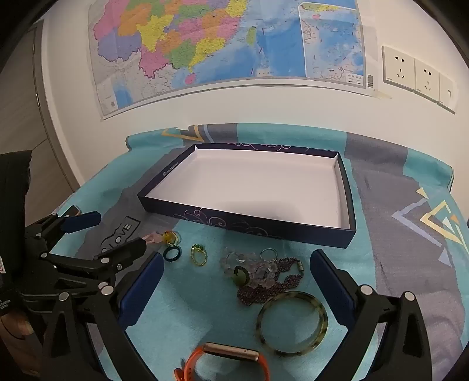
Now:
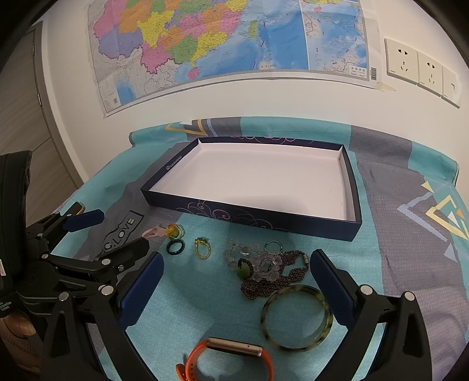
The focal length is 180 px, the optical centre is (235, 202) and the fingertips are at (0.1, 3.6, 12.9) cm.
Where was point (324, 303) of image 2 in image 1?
[319, 309]
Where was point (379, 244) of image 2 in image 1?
[373, 251]
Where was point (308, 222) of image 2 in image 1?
[303, 230]
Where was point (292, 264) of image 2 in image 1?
[287, 271]
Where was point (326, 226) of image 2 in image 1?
[321, 234]
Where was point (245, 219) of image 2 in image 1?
[241, 227]
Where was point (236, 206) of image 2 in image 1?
[232, 214]
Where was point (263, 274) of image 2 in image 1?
[258, 281]
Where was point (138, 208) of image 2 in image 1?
[134, 214]
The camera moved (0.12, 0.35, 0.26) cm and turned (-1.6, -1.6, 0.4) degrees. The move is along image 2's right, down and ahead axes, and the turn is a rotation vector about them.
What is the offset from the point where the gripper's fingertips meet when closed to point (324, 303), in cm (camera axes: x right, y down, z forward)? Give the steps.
In image 1: (319, 309)
Lens distortion: too large to triangulate
Depth by eye ≈ 12.6 cm
Right of the camera ≈ 7.8 cm
Down from the camera ≈ 8.8 cm
From the fingertips = (right, down, depth) - fingertips = (7.8, 8.8, 12.6) - (0.1, 3.6, 12.9) = (7.7, 5.2, -0.3) cm
Is that point where the fingertips would close? no
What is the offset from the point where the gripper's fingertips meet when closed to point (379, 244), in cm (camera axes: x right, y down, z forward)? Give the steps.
In image 1: (373, 251)
Lens distortion: too large to triangulate
Depth by eye ≈ 15.2 cm
Right of the camera ≈ 16.3 cm
Down from the camera ≈ 4.8 cm
From the fingertips = (right, down, depth) - fingertips = (16.3, 4.8, 15.2) - (0.1, 3.6, 12.9) = (16.2, 1.2, 2.3) cm
Is that point where the fingertips would close? no
